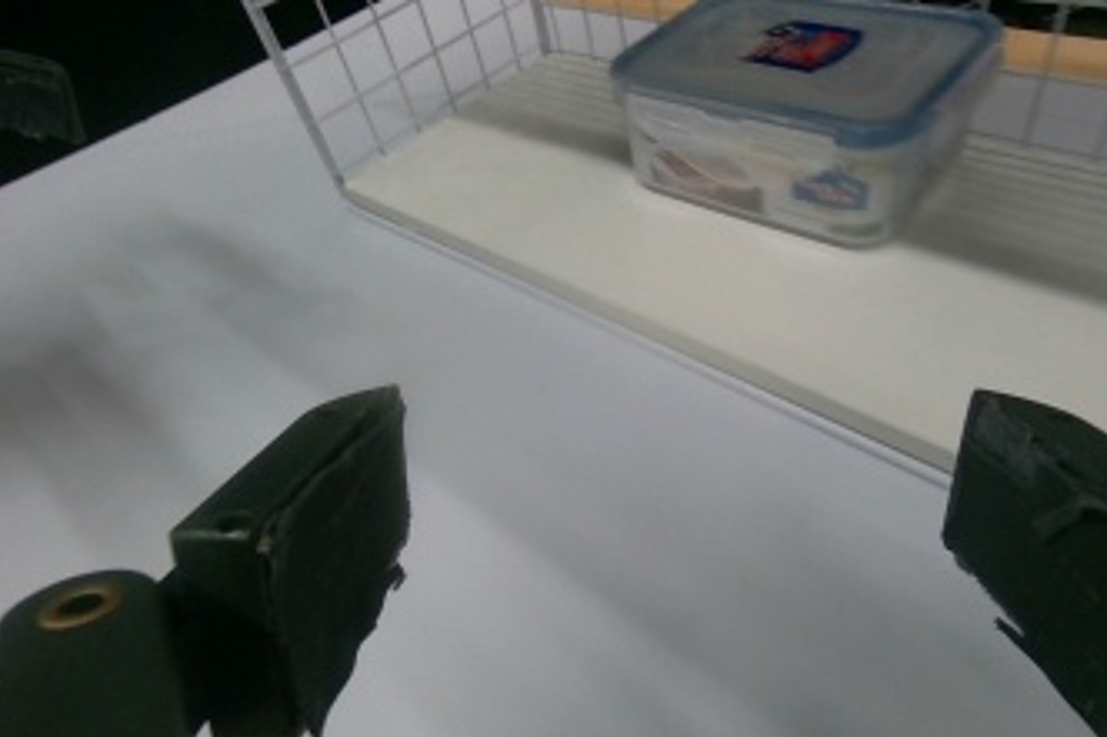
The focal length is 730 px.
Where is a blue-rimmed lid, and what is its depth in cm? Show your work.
Pixel: (828, 65)
Endpoints: (622, 55), (958, 81)
Size in pixels = √((958 − 622)² + (81 − 55)²) = 337 px
Real size ≈ 12.5 cm
Depth = focal length × real size / size in pixels = 730 × 12.5 / 337 = 27.1 cm
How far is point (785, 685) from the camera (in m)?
0.177
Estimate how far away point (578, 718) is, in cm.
18.0
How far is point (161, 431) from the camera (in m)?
0.278
